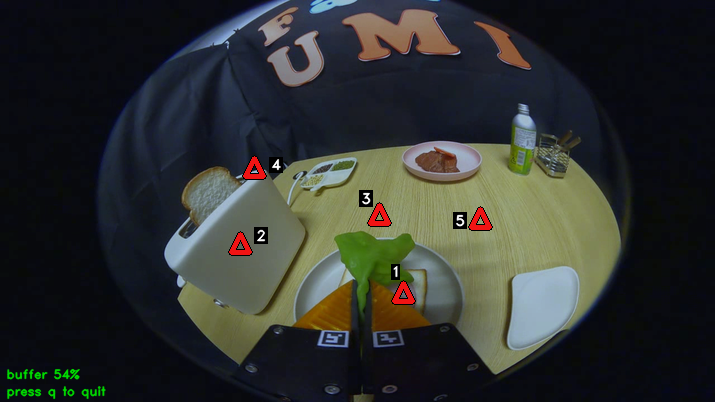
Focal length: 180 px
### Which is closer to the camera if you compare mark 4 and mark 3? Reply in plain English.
Mark 3 is nearer.

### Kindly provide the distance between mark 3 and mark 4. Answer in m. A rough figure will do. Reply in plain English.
About 0.84 m apart.

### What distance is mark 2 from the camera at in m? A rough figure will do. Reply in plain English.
0.19 m.

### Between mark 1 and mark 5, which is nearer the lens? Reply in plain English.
Pretty sure it's mark 1.

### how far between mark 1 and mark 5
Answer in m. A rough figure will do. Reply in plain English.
Close to 0.20 m.

